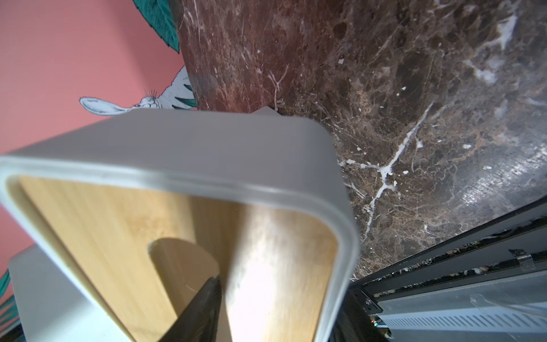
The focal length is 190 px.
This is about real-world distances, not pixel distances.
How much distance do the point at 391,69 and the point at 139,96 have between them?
635mm

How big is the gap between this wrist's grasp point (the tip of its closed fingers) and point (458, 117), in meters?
0.227

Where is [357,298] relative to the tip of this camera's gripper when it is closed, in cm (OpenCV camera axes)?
(23.1, 25.4, 41.7)

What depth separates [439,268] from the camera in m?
0.293

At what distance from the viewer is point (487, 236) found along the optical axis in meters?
0.221

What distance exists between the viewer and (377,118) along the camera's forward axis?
241 mm

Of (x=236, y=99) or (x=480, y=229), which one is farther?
(x=236, y=99)

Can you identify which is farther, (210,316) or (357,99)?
(357,99)

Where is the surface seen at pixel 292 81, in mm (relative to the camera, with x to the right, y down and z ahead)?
(34, -142, 309)

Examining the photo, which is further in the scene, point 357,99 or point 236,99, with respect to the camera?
point 236,99

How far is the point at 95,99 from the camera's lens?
1.626 ft

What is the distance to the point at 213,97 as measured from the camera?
53.9cm

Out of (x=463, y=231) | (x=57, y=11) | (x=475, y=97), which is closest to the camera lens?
(x=475, y=97)

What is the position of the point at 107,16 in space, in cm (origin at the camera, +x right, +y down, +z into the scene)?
(-36.2, -32.9, 42.3)

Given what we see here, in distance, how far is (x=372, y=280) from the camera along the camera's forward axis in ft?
1.427

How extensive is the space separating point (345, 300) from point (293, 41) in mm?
298

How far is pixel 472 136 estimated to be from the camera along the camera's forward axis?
0.607 ft

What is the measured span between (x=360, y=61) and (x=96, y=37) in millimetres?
564

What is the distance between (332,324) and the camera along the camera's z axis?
7.4cm

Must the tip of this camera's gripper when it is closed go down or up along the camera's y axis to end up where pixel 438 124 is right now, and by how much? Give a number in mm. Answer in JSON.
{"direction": "up", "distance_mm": 101}

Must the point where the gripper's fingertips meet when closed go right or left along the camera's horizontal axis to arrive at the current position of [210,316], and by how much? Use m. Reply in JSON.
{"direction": "left", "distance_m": 0.025}

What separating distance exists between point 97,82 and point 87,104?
0.199 ft

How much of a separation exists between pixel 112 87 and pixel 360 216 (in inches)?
26.32

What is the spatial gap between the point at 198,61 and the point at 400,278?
645 mm

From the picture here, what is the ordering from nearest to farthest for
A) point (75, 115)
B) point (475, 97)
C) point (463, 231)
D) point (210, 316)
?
point (210, 316)
point (475, 97)
point (463, 231)
point (75, 115)

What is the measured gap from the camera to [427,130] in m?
0.210

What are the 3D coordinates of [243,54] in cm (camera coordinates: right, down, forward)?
(-5.2, -21.3, 36.0)
